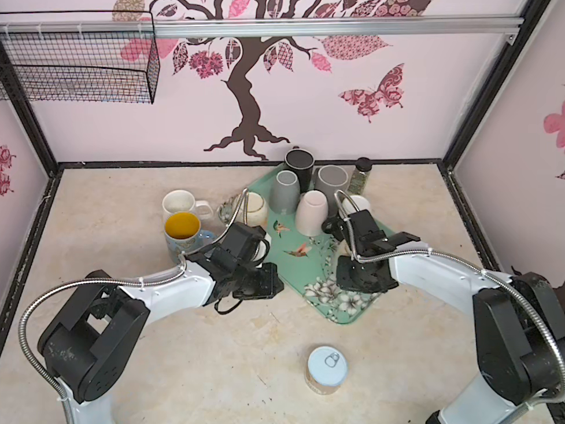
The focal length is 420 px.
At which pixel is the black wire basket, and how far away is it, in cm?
(45, 48), 95.0 cm
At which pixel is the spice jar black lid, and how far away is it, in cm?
(357, 183), 112.6 cm
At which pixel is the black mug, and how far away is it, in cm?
(299, 159), 111.1 cm
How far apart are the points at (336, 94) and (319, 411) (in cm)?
77.1
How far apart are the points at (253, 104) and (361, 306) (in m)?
0.59
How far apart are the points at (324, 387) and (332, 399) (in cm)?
4.1
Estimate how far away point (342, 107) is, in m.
1.15
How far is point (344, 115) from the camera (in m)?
1.17
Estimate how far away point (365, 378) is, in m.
0.86
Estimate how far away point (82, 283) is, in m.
0.49
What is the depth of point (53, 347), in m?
0.49
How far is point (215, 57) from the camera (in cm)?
102.7
